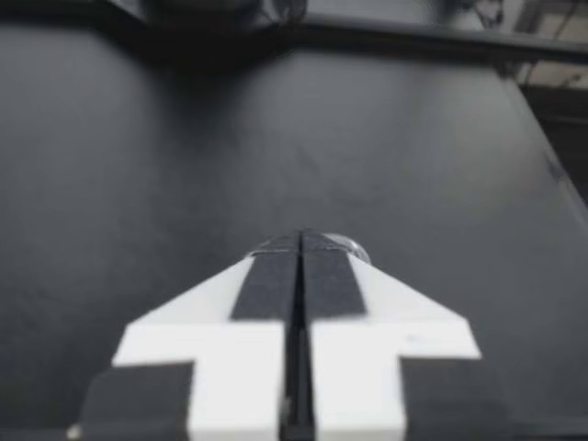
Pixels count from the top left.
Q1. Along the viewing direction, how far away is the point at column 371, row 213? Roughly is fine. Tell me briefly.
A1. The depth is 42 cm.

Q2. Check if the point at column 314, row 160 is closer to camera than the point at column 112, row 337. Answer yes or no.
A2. no

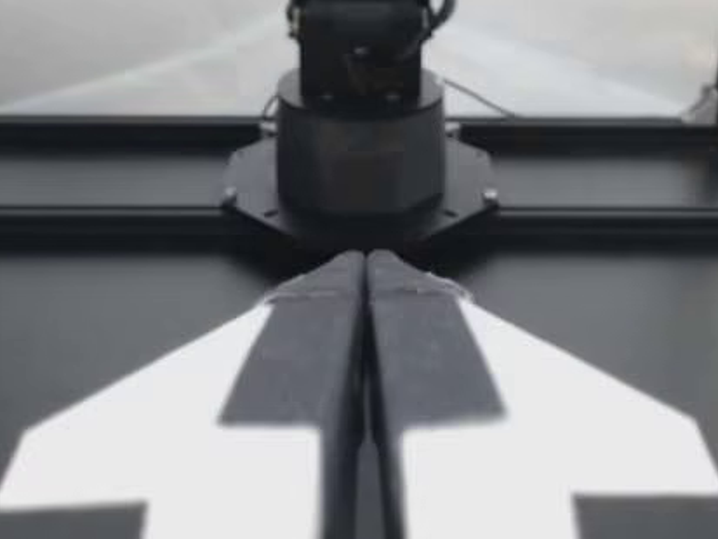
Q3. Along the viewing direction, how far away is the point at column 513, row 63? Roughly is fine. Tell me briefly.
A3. The depth is 104 cm.

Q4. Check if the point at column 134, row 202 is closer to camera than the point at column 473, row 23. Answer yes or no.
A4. yes

